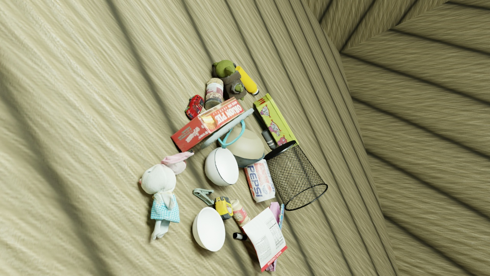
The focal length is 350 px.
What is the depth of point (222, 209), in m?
0.969
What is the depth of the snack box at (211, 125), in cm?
100.7
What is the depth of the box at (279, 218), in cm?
115.8
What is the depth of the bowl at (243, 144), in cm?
111.2
